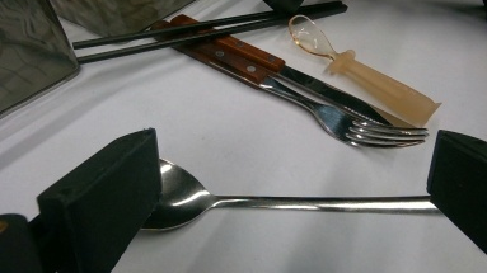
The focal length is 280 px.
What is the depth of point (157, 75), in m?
0.190
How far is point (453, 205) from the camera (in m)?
0.075
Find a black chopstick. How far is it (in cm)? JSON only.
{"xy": [321, 9], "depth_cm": 26.7}
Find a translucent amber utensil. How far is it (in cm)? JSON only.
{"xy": [408, 103], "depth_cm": 18.1}
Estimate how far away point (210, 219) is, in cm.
13.2
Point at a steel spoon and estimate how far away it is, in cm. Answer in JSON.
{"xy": [187, 199], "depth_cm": 13.1}
